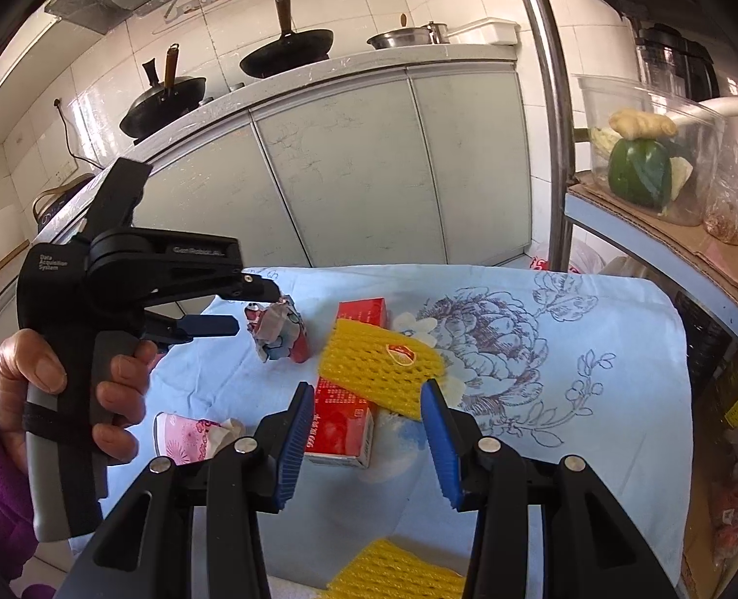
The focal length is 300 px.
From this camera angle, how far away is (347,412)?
17.8cm

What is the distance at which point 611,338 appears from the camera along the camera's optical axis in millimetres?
167

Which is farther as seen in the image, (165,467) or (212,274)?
(212,274)

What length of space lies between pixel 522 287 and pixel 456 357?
0.085m

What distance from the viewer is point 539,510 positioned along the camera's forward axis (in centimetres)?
11.4

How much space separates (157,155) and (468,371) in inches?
29.98

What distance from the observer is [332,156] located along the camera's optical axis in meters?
0.669

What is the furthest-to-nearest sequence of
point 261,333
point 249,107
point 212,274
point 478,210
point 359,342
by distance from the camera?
point 478,210, point 249,107, point 261,333, point 359,342, point 212,274

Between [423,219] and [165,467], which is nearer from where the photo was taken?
[165,467]

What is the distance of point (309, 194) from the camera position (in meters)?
0.703

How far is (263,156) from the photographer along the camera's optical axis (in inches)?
24.33

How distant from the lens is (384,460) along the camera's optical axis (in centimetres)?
16.8

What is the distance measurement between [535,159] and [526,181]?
0.298 ft

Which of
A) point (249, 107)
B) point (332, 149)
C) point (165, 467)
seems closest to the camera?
point (165, 467)

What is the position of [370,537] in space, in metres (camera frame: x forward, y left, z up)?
(0.130, -0.001, -0.134)

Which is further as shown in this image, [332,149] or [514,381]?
[332,149]

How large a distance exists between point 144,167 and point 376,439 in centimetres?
23.8

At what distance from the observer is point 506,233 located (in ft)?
3.131

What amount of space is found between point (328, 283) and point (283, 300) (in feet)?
0.293

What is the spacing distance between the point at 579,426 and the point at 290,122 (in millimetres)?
736

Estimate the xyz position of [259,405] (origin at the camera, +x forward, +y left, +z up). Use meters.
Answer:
(0.227, 0.091, -0.087)

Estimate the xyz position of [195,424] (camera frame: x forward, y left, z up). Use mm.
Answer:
(173, 123, -87)

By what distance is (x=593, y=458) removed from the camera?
0.123m
